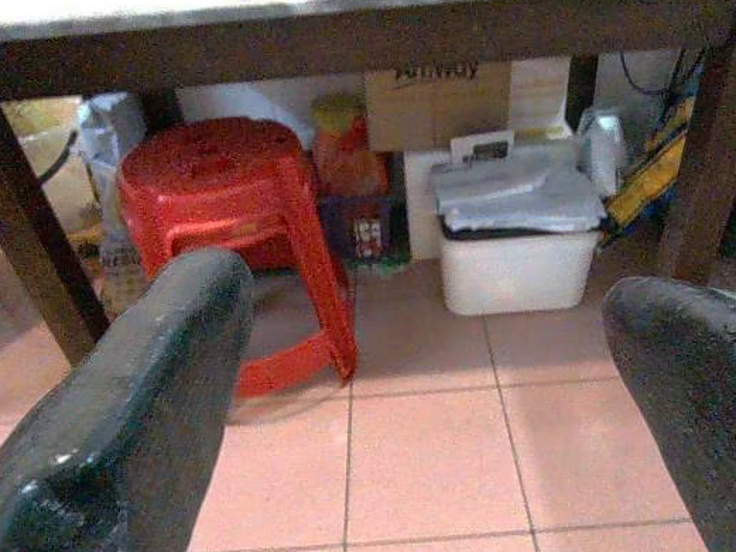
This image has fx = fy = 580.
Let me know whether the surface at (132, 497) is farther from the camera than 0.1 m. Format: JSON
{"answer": false}
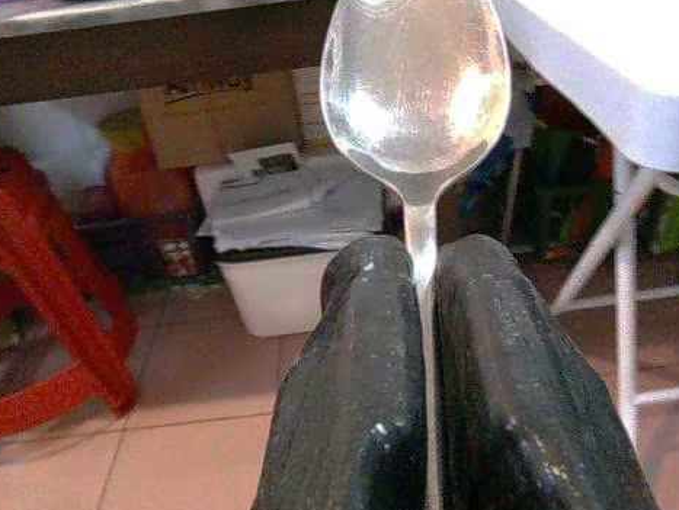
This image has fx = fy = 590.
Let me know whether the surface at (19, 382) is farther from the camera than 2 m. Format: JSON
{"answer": false}
